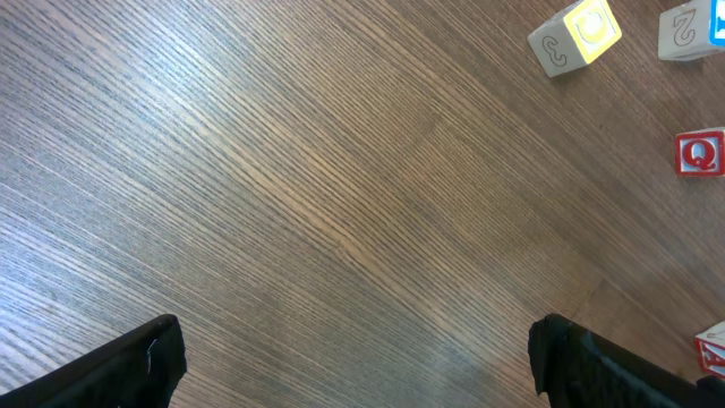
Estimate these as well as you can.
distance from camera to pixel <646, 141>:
26cm.
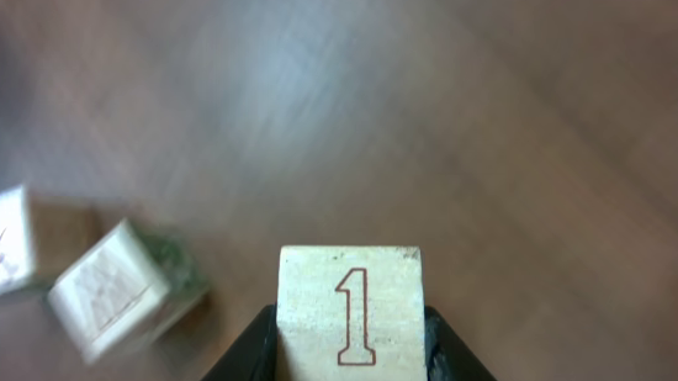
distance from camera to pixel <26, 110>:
18cm.
